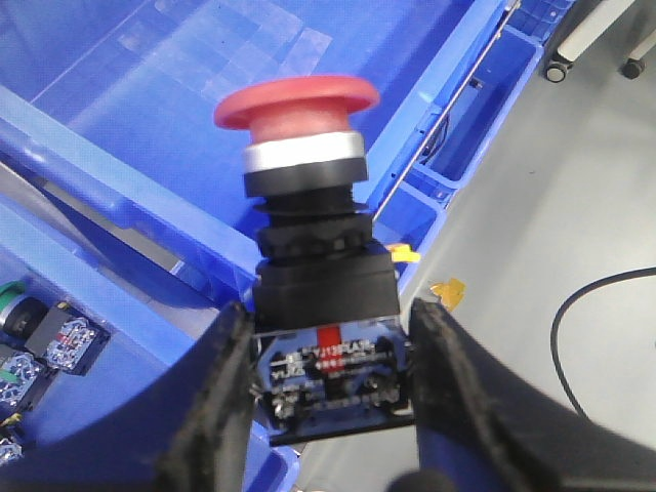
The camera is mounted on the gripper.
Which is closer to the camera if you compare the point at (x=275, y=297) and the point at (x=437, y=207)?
point at (x=275, y=297)
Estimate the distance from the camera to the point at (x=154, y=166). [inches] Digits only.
17.3
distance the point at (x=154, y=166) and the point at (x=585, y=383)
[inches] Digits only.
43.2
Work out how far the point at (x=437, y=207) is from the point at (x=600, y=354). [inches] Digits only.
24.2
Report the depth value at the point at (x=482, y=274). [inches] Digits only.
48.4
